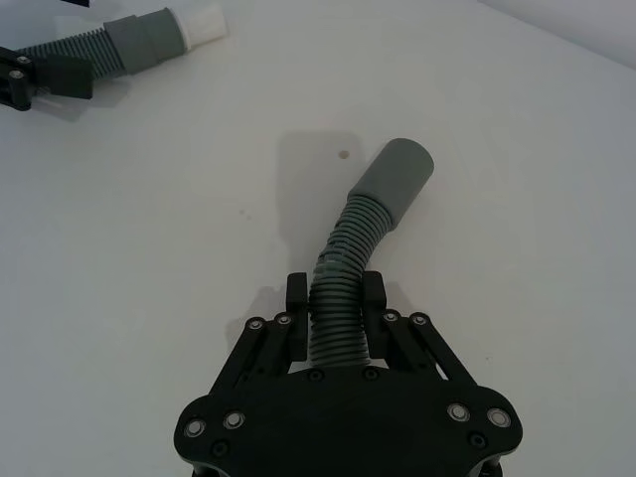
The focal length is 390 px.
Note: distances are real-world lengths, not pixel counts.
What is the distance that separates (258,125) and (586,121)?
18.0 cm

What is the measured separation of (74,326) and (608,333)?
24.1cm

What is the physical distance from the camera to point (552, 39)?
0.236 meters

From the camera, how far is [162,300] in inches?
7.00

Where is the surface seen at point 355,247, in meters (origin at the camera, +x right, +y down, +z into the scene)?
(0.015, 0.004, 0.171)

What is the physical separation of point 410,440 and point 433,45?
22.1cm

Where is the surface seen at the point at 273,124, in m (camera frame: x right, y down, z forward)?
(-0.025, -0.061, 0.210)

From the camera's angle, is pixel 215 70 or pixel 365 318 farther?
pixel 215 70

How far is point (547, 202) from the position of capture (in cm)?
19.6

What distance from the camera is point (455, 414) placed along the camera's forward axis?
3.88 inches

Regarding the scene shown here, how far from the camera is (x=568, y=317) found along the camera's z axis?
0.580 ft

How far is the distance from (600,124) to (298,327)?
199mm

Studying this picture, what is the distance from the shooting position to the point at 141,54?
20.8cm

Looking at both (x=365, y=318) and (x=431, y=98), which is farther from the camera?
(x=431, y=98)

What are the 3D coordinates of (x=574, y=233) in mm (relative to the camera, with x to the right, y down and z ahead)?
(126, -3, 191)

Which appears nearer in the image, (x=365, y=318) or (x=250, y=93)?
(x=365, y=318)

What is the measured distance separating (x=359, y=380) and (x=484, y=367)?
0.285 feet

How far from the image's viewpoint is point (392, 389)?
0.348 ft

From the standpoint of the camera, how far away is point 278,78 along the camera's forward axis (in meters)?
0.220

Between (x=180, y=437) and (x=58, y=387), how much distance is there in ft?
0.341

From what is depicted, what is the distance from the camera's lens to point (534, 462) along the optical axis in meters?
0.156
